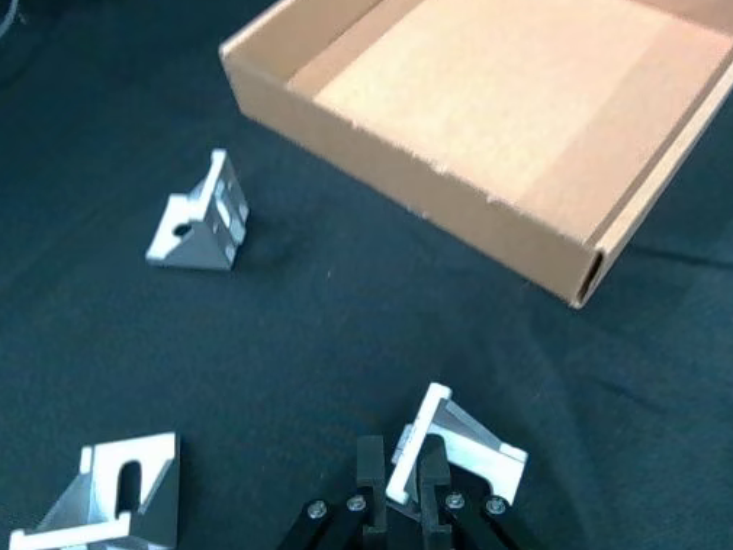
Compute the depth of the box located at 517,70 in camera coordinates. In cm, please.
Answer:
30.2 cm.
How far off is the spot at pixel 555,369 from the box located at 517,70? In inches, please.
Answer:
6.6 in.
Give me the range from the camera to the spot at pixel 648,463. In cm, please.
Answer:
20.0 cm.
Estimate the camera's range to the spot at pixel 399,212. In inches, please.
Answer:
10.3 in.
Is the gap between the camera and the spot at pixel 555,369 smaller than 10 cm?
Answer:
No.
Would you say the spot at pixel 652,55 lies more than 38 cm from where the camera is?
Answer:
No.
